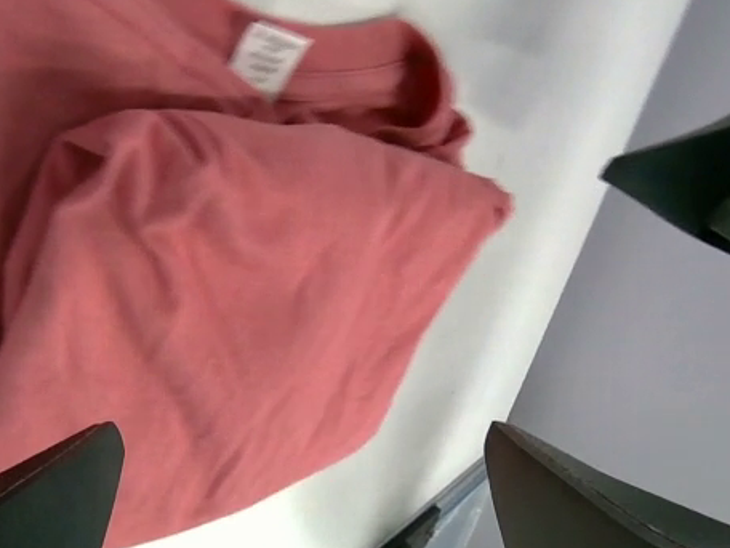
Q1. What advance is still needed to bring the fingertips level with the white neck label at pixel (269, 50)? A rough figure will do.
A1. About 14 centimetres

Q2. Can you confirm the jaws are lined up with the white neck label at pixel (269, 50) to within 5 centimetres? Return a boolean.
A2. True

